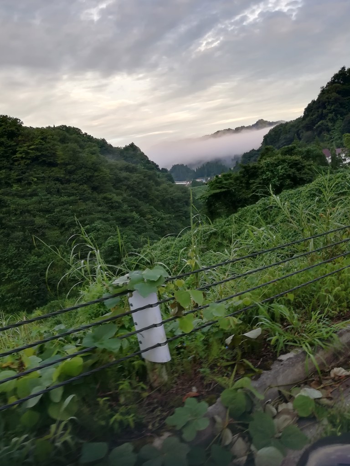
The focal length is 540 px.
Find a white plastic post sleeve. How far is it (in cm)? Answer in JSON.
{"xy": [151, 333], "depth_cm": 333.3}
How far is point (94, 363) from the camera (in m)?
3.170
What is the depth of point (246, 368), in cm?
358.6
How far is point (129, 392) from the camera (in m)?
3.236
